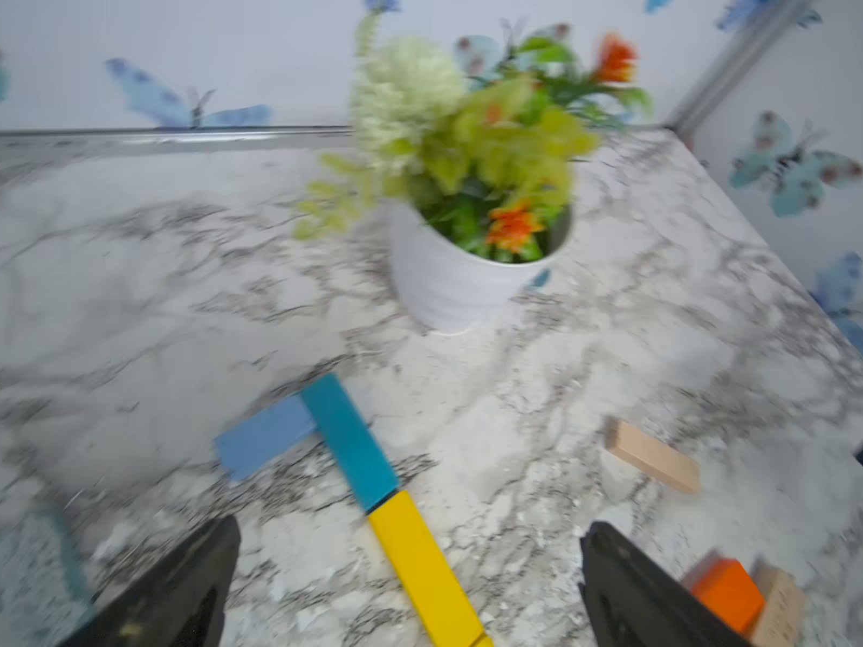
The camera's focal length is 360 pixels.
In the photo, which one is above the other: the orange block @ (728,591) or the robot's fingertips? the robot's fingertips
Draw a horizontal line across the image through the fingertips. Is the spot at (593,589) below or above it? below
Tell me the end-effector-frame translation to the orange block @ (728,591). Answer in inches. right: 9 inches; down: 8 inches; forward: 4 inches
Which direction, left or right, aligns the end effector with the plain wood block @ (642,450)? right
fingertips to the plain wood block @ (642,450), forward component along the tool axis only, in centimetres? approx. 16 centimetres
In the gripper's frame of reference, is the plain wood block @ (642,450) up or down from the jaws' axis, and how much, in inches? down: 5 inches
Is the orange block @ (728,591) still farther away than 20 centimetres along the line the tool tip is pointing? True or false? false
